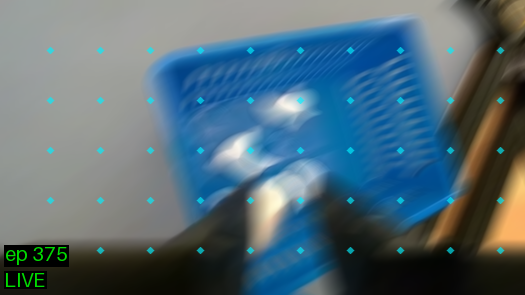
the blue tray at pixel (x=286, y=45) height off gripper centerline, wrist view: Up: 0.056 m
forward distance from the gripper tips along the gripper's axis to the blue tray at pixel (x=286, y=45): 0.043 m
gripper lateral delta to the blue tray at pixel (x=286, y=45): Right: 0.002 m
